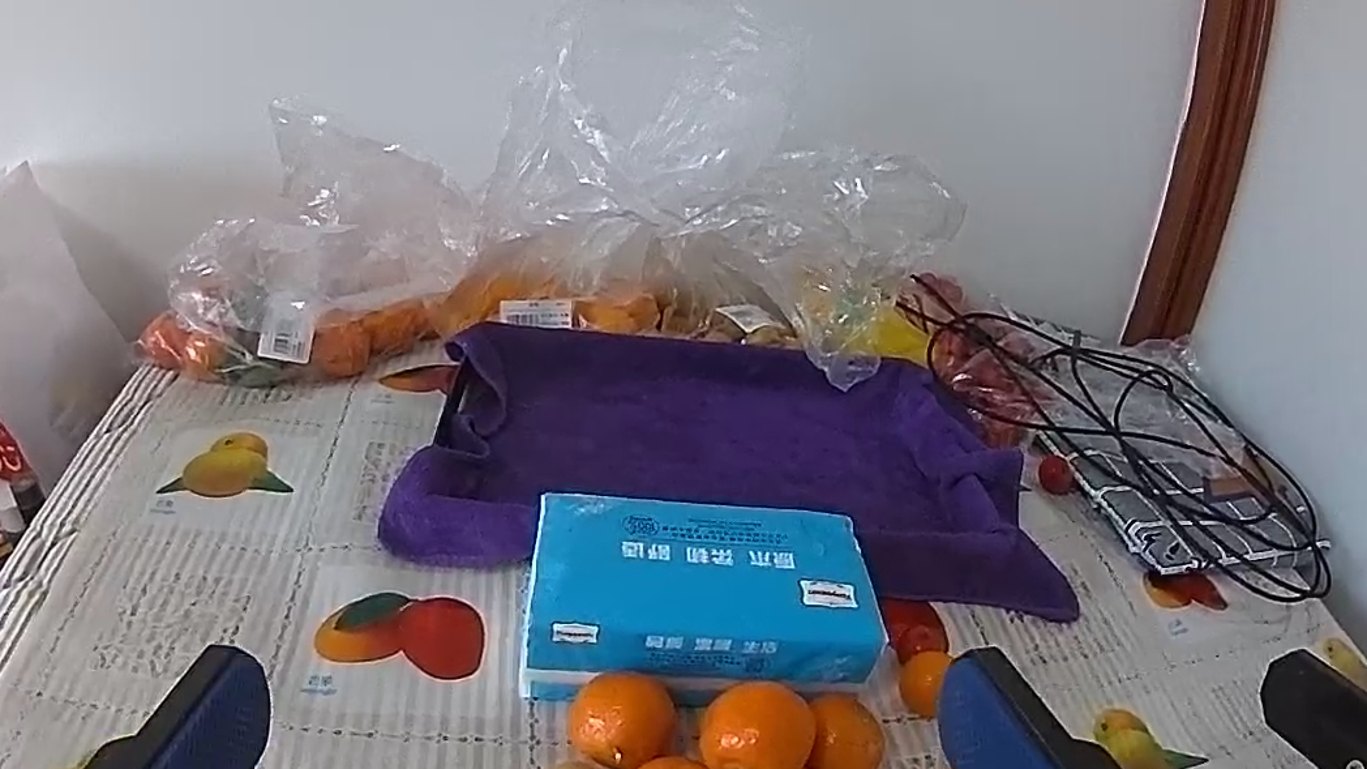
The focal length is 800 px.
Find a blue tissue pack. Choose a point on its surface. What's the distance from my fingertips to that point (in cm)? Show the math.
Where the fingertips would meet: at (604, 631), depth ≈ 13.1 cm
Blue tissue pack: at (702, 598), depth ≈ 32.9 cm
Forward = object depth - fingertip depth = 32.9 - 13.1 = 19.8 cm
Right of the fingertips ≈ 4.0 cm
Down from the fingertips ≈ 3.9 cm
Distance = sqrt(forward^2 + right^2 + down^2) = sqrt(19.8^2 + 4.0^2 + 3.9^2) = 20.6 cm
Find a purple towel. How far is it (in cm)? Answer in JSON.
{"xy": [551, 409], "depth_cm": 54.1}
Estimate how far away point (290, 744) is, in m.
0.308
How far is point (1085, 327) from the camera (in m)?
0.762
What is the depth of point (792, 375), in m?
0.579
